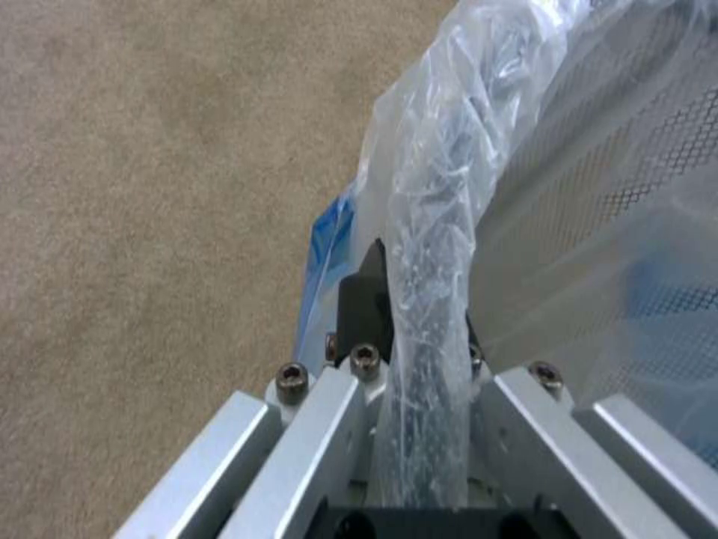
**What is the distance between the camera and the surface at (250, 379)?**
13.9 inches

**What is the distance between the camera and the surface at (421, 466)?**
3.7 inches

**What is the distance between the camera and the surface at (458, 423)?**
3.7 inches

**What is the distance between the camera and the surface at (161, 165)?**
15.6 inches

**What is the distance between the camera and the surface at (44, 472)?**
11.7 inches

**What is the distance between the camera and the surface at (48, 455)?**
11.9 inches

